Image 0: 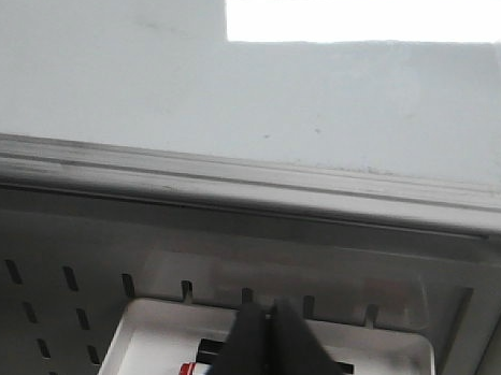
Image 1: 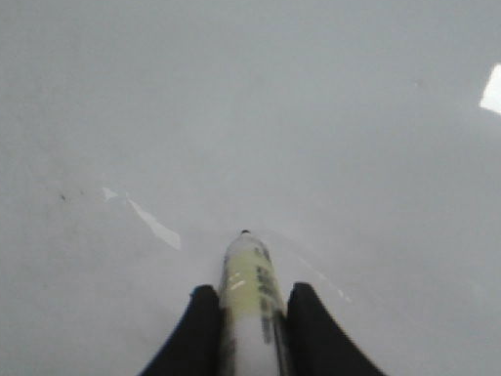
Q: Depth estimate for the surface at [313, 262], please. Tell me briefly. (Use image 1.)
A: Approximately 17 centimeters.
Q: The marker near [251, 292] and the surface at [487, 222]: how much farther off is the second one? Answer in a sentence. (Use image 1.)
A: The surface at [487, 222] is 5 centimeters farther back.
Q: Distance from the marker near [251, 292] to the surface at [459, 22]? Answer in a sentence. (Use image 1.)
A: My estimate is 13 centimeters.
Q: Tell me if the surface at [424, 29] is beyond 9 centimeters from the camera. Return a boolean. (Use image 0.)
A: True
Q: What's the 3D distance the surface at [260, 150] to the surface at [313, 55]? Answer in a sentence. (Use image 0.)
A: I'd say 5 centimeters.
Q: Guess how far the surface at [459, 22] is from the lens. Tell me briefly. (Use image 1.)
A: Depth: 17 centimeters.
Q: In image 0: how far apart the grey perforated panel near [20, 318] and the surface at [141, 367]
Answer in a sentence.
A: They're about 11 centimeters apart.
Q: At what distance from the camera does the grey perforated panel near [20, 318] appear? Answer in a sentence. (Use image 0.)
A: The grey perforated panel near [20, 318] sits about 39 centimeters away.
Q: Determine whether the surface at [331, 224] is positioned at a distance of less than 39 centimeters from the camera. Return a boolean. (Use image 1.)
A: True
